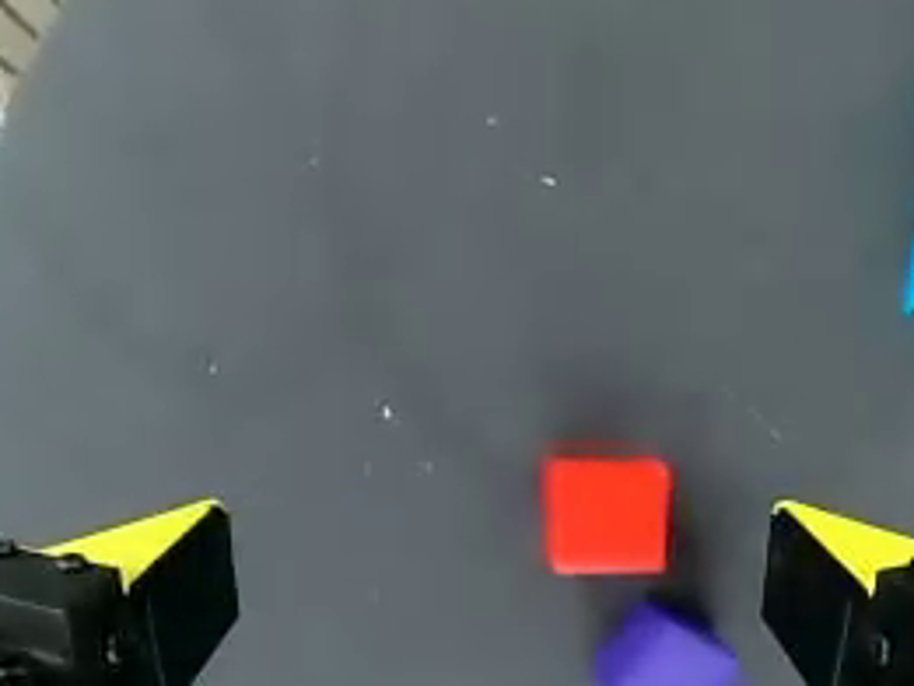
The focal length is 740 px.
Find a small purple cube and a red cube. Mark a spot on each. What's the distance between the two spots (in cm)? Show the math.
Small purple cube: at (663, 673), depth ~ 18.0 cm
Red cube: at (600, 505), depth ~ 18.7 cm
Offset across the image ~ 5.4 cm
Depth offset = 18.7 - 18.0 = 0.7 cm
Straight-line distance = sqrt(offset across the image**2 + depth offset**2) = sqrt(5.4**2 + 0.7**2) = 5.4 cm
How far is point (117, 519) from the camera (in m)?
0.203
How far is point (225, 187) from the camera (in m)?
0.226
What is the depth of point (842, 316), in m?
0.235
